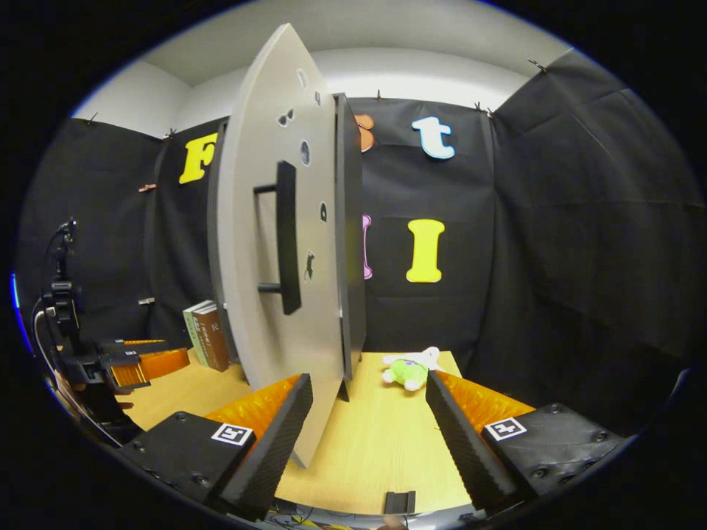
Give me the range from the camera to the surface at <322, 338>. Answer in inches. 14.4 inches.
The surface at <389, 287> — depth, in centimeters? 93.2 centimeters.
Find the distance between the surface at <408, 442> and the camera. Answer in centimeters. 40.5 centimeters.
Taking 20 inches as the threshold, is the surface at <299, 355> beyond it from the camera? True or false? False.
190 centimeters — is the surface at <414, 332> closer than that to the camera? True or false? True.
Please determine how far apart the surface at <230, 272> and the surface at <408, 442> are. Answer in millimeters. 586 millimeters.
